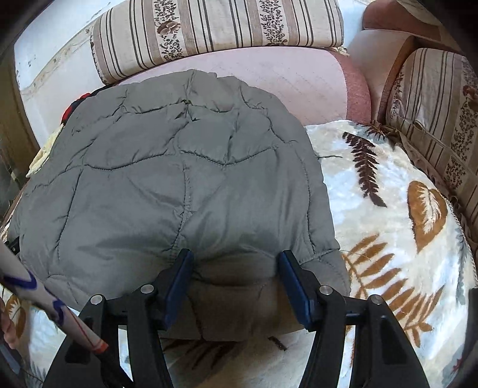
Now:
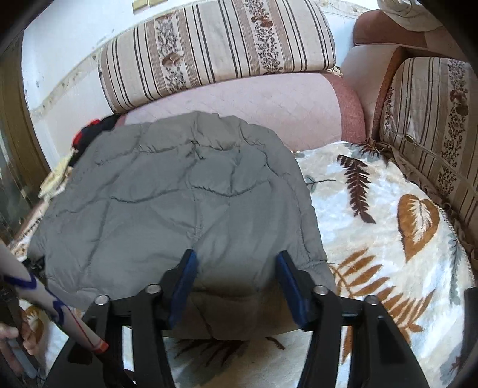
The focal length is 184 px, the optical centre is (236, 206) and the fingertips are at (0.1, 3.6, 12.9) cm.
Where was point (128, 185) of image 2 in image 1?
[104, 149]
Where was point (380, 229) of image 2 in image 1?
[391, 214]
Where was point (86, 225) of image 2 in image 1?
[56, 199]
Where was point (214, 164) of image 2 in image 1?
[209, 127]
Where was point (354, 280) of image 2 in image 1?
[366, 270]
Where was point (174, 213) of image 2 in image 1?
[158, 184]
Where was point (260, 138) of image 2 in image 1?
[263, 102]
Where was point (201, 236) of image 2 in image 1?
[191, 214]
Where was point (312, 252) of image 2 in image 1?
[320, 240]
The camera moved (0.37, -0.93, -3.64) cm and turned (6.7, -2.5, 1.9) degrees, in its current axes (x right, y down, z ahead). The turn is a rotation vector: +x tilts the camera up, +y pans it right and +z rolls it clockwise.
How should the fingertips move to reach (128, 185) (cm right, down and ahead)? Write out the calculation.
Same point in image 1: (104, 149)
Lens distortion: too large to triangulate
Estimated depth ≈ 17.5 cm
Right of the camera ≈ -11.8 cm
Down from the camera ≈ -2.3 cm
From the fingertips = (right, down, depth) - fingertips = (-11.8, -2.3, 17.5) - (0.1, 3.6, 12.9) = (-11.9, -5.9, 4.6) cm
Would closing now pinch that exact spot? no
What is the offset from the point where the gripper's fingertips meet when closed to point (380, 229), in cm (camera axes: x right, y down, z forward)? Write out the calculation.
Same point in image 1: (391, 214)
Lens distortion: too large to triangulate
Estimated depth ≈ 20.1 cm
Right of the camera ≈ 20.6 cm
Down from the camera ≈ 3.3 cm
From the fingertips = (right, down, depth) - fingertips = (20.6, 3.3, 20.1) - (0.1, 3.6, 12.9) = (20.5, -0.3, 7.2) cm
Would closing now pinch that exact spot? no
